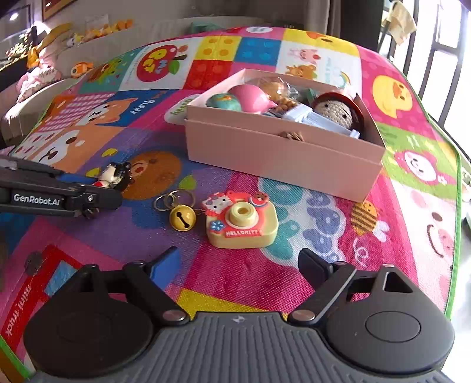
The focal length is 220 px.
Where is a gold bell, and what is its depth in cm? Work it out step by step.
Position in the image: (182, 218)
Edge pixels: (169, 218), (196, 218)
Size in the image = 196 - 169 = 27 px
Real size: about 2.2 cm
Depth = focal length * real size / size in the image = 220 * 2.2 / 27 = 17.9 cm
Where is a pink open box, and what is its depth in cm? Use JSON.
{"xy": [283, 153], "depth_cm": 19.9}
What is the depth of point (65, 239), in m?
0.16
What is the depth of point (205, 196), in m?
0.21
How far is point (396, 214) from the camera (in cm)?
19.9
